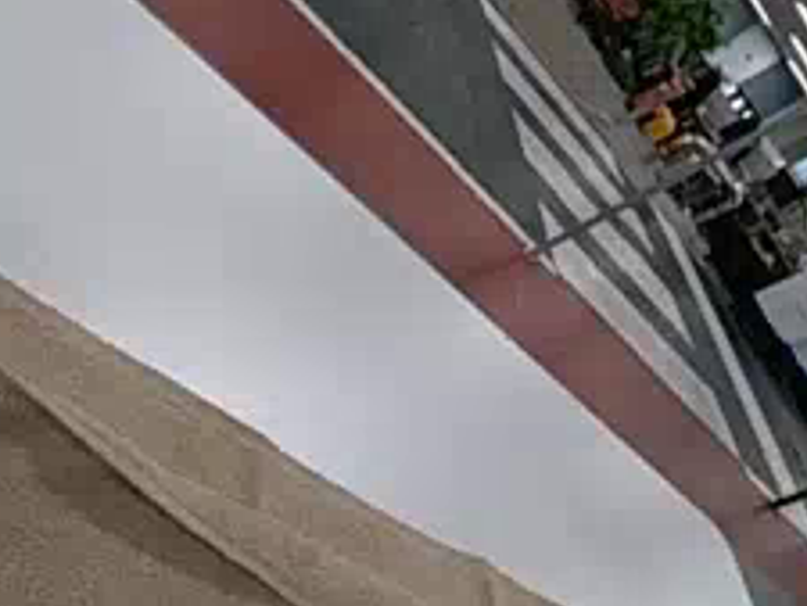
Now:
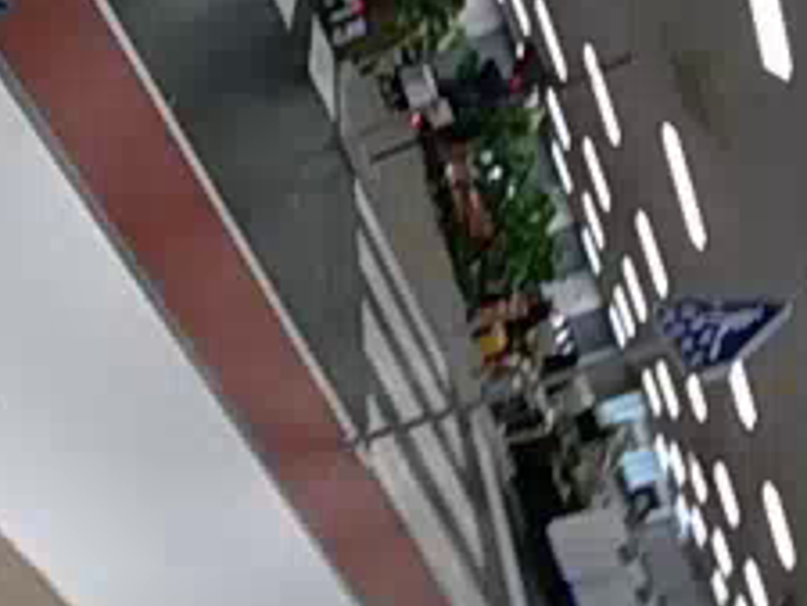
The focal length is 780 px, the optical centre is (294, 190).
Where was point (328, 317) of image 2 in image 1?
[481, 138]
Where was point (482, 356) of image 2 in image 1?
[651, 142]
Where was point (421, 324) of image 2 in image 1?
[580, 124]
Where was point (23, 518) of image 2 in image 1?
[222, 358]
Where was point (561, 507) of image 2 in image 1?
[767, 275]
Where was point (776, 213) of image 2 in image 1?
out of view
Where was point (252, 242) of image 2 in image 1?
[388, 81]
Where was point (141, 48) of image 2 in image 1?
out of view
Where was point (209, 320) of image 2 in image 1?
[364, 167]
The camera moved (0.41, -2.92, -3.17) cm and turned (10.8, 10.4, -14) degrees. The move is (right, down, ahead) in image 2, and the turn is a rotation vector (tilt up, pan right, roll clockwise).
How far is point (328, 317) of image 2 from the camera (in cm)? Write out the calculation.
Match in image 1: (481, 138)
Lens distortion: small
Corrected for the turn = (481, 138) rotated by (-10.8, -10.4, 14) degrees = (327, 313)
Disparity in y = 313 - 317 = -4 px, too small to triangulate
Estimated depth ≈ 433.3 cm
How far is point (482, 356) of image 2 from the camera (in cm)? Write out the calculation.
Match in image 1: (651, 142)
Lens distortion: small
Corrected for the turn = (651, 142) rotated by (-10.8, -10.4, 14) degrees = (480, 354)
Disparity in x = 480 - 482 = -2 px, too small to triangulate
Estimated depth ≈ 958.8 cm
